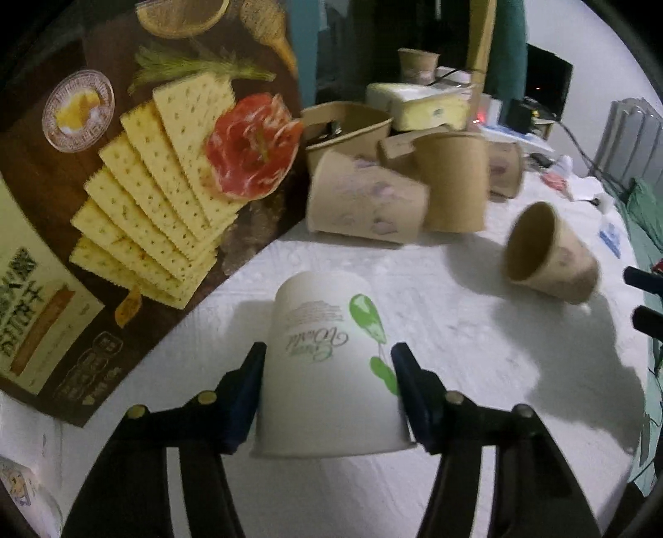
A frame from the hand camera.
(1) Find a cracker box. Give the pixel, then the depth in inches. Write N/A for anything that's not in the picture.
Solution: (145, 166), 3.9 inches
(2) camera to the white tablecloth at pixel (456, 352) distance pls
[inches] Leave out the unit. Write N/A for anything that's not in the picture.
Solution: 6.1
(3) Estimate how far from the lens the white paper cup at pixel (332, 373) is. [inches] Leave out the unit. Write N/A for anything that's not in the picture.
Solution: 3.2
